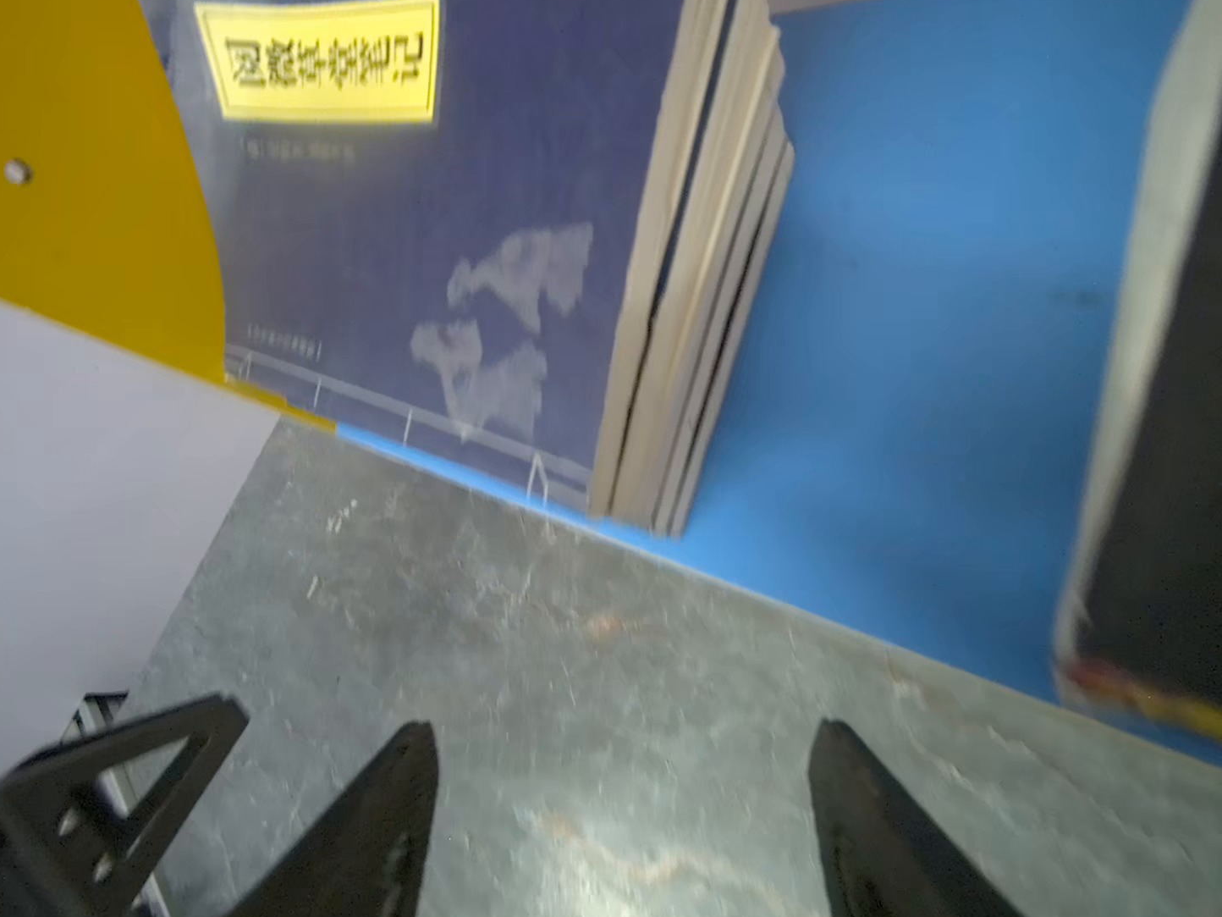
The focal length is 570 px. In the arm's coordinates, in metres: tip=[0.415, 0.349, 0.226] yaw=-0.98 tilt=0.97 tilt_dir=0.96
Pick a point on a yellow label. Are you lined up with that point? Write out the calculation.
Yellow label: pixel (305, 61)
Going straight down, the gripper lands at: (826, 712)
Error right in the picture ≈ -0.094 m
Error up in the picture ≈ 0.182 m
Picture right, in the arm's axes = (cos(yaw), sin(yaw)) = (cos(-0.98), sin(-0.98)) = (0.557, -0.830)
Picture up, in the arm's axes = (-sin(yaw), cos(yaw)) = (0.830, 0.557)
Move = error right · picture right + error up · picture up = -0.094 · (0.557, -0.830) + 0.182 · (0.830, 0.557) = (0.099, 0.179) m
New position = tip + move = (0.415, 0.349) + (0.099, 0.179) = (0.514, 0.528) m
Distance to move = √(0.099² + 0.179²) = 0.205 m
Lined up (within 0.02 m)? 0.205 ≥ 0.02, so no
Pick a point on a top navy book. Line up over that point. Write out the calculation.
Top navy book: pixel (418, 93)
Going straight down, the gripper lands at: (826, 712)
Error right in the picture ≈ -0.053 m
Error up in the picture ≈ 0.157 m
Picture right, in the arm's axes = (cos(yaw), sin(yaw)) = (cos(-0.98), sin(-0.98)) = (0.557, -0.830)
Picture up, in the arm's axes = (-sin(yaw), cos(yaw)) = (0.830, 0.557)
Move = error right · picture right + error up · picture up = -0.053 · (0.557, -0.830) + 0.157 · (0.830, 0.557) = (0.101, 0.131) m
New position = tip + move = (0.415, 0.349) + (0.101, 0.131) = (0.516, 0.480) m
Distance to move = √(0.101² + 0.131²) = 0.165 m
Lined up before moving (within 0.02 m)? 0.165 ≥ 0.02, so no
